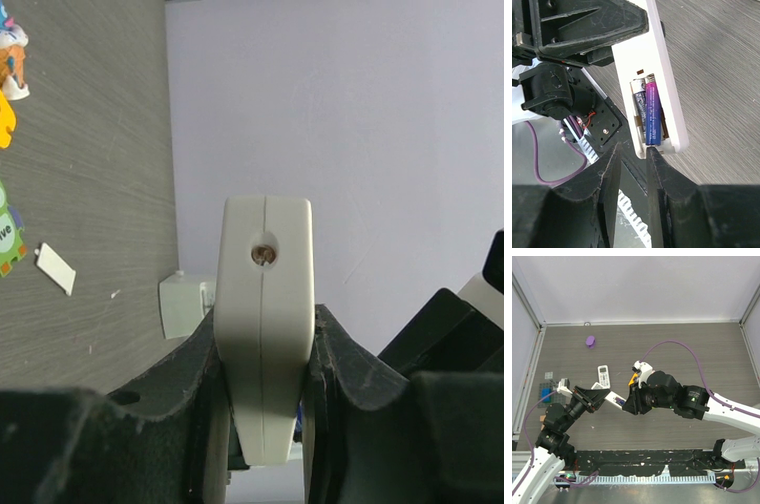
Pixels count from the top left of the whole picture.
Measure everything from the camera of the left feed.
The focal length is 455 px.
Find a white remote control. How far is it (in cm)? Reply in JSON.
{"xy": [263, 305], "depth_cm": 9.0}
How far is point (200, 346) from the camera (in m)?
0.10
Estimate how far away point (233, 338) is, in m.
0.09
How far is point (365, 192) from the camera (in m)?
0.86
